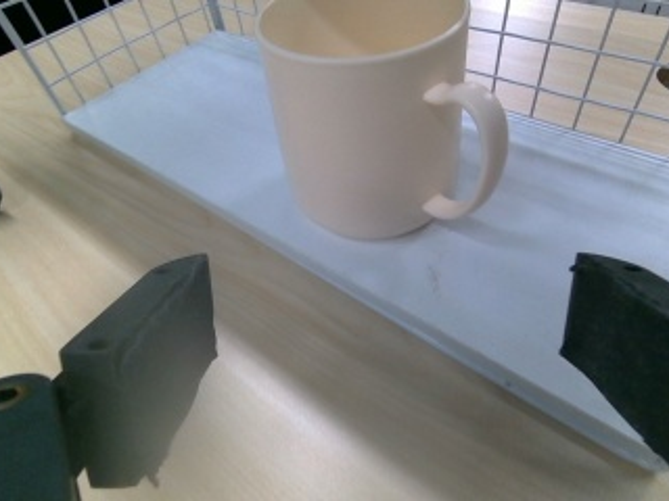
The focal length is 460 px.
In this image, the depth of the point at (3, 253) is roughly 26.5 cm.
The point at (105, 458) sits 7.0 cm from the camera.
From the camera's viewpoint, the closer of the point at (107, 389) and the point at (199, 109) is the point at (107, 389).
The range from the camera to the point at (241, 163) is 26.7 cm.
A straight line from the point at (475, 445) to the point at (199, 109) would be 26.8 cm long.
